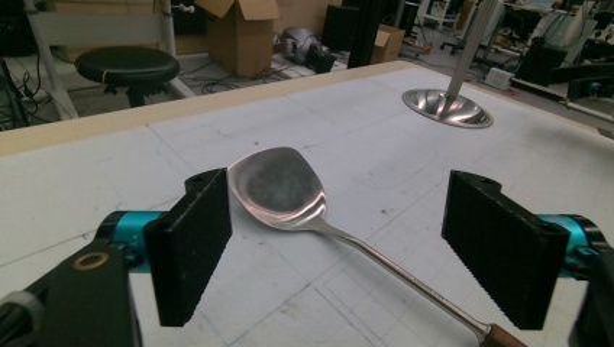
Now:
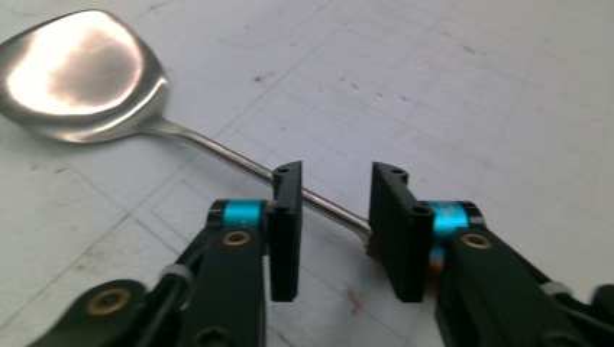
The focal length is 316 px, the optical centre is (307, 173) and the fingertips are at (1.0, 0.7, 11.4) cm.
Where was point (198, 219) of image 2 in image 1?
[356, 298]
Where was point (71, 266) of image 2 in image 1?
[277, 309]
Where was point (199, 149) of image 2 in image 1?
[355, 248]
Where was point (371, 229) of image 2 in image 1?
[485, 330]
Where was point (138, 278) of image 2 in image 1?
[322, 328]
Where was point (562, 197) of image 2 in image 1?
out of view
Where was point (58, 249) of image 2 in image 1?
[267, 295]
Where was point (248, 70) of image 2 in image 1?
[375, 203]
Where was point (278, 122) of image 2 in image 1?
[401, 244]
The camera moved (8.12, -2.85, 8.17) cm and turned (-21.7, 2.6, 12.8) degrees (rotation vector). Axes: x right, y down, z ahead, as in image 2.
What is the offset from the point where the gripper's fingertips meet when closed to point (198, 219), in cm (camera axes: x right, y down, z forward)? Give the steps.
In image 1: (356, 298)
Lens distortion: small
With the camera's turn undone = (356, 298) rotated by (21.7, -2.6, -12.8) degrees = (350, 162)
Parallax in x = 350 - 198 = 152 px
Pixels from centre = 350 - 307 = 43 px
Depth = (focal length · move right - pixels from centre · move ahead) / parallax = (316 · 8.12 - 43 · 8.17) / 152 = (2565.92 - 351.31) / 152 = 2214.61 / 152 = 14.6 cm
Right of the camera = (x - centre x) · depth / focal length = (198 - 307) · 14.6 / 316 = -5.0 cm
Down from the camera = (y - centre y) · depth / focal length = (219 - 173) · 14.6 / 316 = 2.1 cm
From the fingertips = (right, down, depth) - fingertips = (-5.0, 2.1, 14.6) - (1.0, 0.7, 11.4) = (-6.0, 1.4, 3.2) cm
Would closing now pinch that exact spot? no
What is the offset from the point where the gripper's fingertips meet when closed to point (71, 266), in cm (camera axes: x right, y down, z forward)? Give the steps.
In image 1: (277, 309)
Lens distortion: small
With the camera's turn undone = (277, 309) rotated by (21.7, -2.6, -12.8) degrees = (281, 187)
Parallax in x = 281 - 71 = 210 px
Pixels from centre = 281 - 307 = -26 px
Depth = (focal length · move right - pixels from centre · move ahead) / parallax = (316 · 8.12 - (-26) · 8.17) / 210 = (2565.92 - (-212.42)) / 210 = 2778.34 / 210 = 13.2 cm
Right of the camera ≈ -10.0 cm
Down from the camera ≈ 4.0 cm
From the fingertips = (right, down, depth) - fingertips = (-10.0, 4.0, 13.2) - (1.0, 0.7, 11.4) = (-11.0, 3.3, 1.8) cm
Would closing now pinch that exact spot? no
